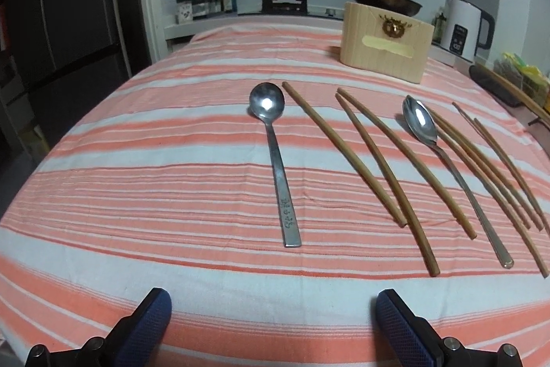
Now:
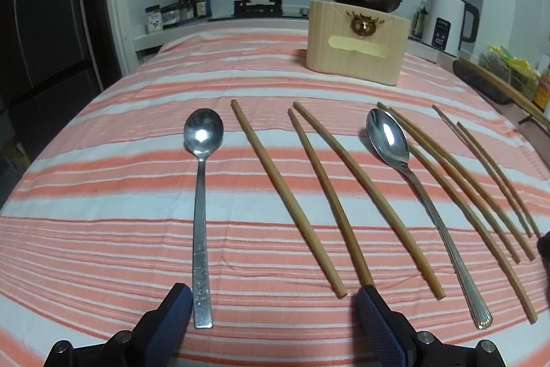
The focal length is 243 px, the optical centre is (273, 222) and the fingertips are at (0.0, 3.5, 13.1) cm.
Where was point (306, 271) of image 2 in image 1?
[373, 206]
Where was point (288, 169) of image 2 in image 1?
[343, 136]
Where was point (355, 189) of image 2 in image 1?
[398, 155]
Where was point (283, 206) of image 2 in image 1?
[346, 161]
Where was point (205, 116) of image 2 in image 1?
[269, 88]
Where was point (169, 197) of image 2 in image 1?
[244, 148]
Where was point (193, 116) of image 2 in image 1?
[260, 87]
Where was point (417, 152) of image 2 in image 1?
[443, 136]
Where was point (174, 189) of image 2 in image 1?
[247, 143]
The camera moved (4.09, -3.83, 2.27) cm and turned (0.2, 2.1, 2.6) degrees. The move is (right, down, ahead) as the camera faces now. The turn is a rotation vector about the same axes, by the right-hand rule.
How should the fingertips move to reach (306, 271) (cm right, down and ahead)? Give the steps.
In image 1: (373, 206)
Lens distortion: small
Without the rotation = (373, 206) rotated by (-0.2, -2.1, -2.6) degrees = (362, 203)
Shift in y = 203 - 271 = -68 px
Pixels from centre = 203 - 222 = -19 px
Depth = (focal length * move down - pixels from centre * move ahead) / shift = (243 * (-3.83) - (-19) * 2.27) / (-68) = (-930.69 - (-43.13)) / (-68) = -887.56 / (-68) = 13.1 cm
Right of the camera = (x - centre x) * depth / focal length = (306 - 273) * 13.1 / 243 = 1.8 cm
Down from the camera = (y - centre y) * depth / focal length = (271 - 222) * 13.1 / 243 = 2.6 cm
From the fingertips = (right, down, depth) - fingertips = (1.8, 2.6, 13.1) - (0.0, 3.5, 13.1) = (1.8, -0.9, 0.0) cm
Between the fingers? yes
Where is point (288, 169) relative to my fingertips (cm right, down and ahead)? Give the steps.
In image 1: (343, 136)
Lens distortion: too large to triangulate
Depth ≈ 17.7 cm
Right of the camera = (x - centre x) * depth / focal length = (288 - 273) * 17.7 / 243 = 1.1 cm
Down from the camera = (y - centre y) * depth / focal length = (169 - 222) * 17.7 / 243 = -3.9 cm
From the fingertips = (right, down, depth) - fingertips = (1.1, -3.9, 17.7) - (0.0, 3.5, 13.1) = (1.1, -7.4, 4.6) cm
Between the fingers? no
